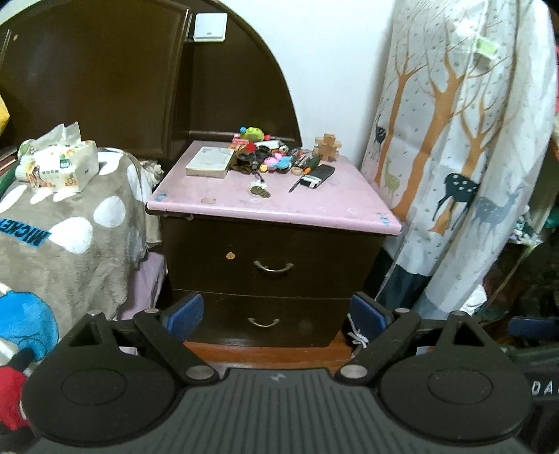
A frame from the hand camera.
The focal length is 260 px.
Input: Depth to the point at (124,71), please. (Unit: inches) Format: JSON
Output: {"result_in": 18.1}
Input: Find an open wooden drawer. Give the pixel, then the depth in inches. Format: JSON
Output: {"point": null, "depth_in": null}
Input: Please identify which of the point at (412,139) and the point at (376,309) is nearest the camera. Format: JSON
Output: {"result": "point at (376,309)"}
